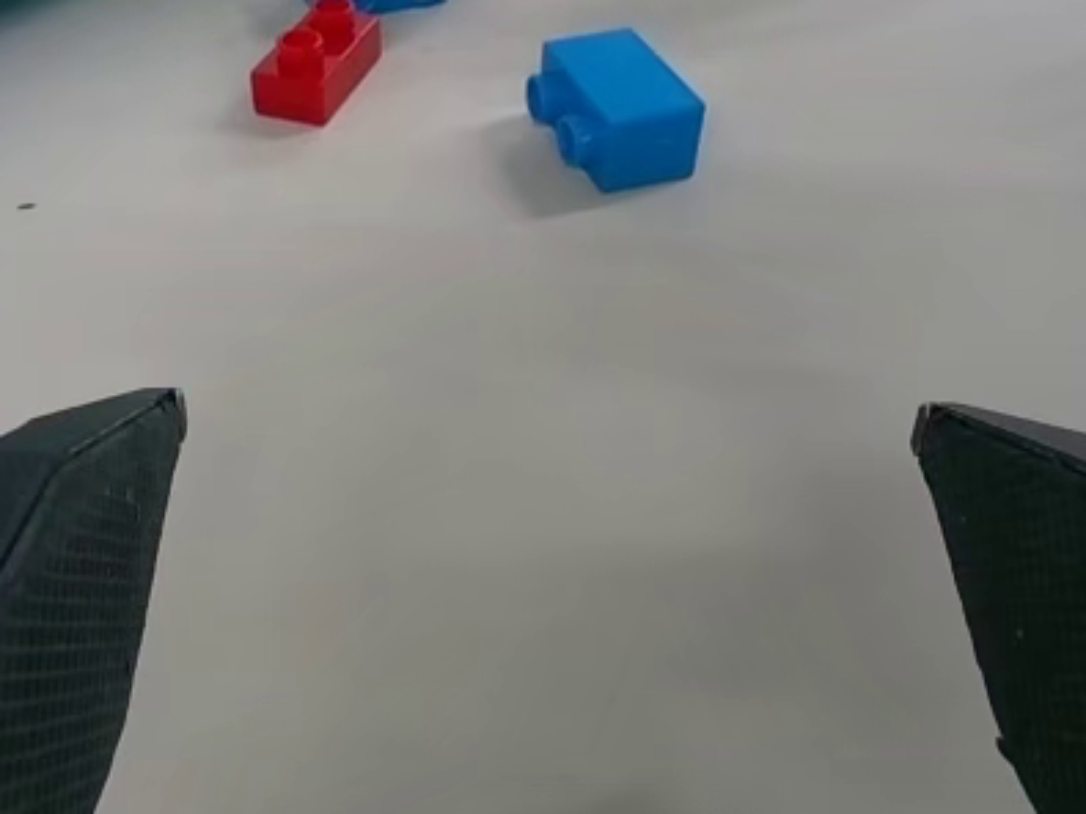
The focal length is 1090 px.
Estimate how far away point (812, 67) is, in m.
0.239
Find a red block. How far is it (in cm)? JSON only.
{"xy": [323, 59], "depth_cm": 22.1}
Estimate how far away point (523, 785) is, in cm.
11.7
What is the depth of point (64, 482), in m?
0.074
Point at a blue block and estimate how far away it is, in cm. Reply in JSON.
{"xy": [628, 122], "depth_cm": 19.5}
